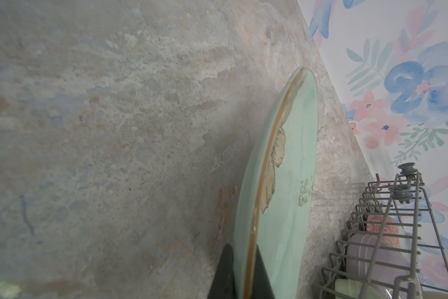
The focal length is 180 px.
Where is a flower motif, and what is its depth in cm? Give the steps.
Location: (367, 107)
Edge pixels: (363, 97), (373, 115)
Span in pixels = √((373 − 363)² + (115 − 97)²) = 21 px
Actual span ≈ 4.8 cm
Depth = focal length × actual span / span in pixels = 180 × 4.8 / 21 = 41.1 cm
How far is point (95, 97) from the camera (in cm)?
11.3
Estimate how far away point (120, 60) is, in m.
0.127
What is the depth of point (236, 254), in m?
0.072
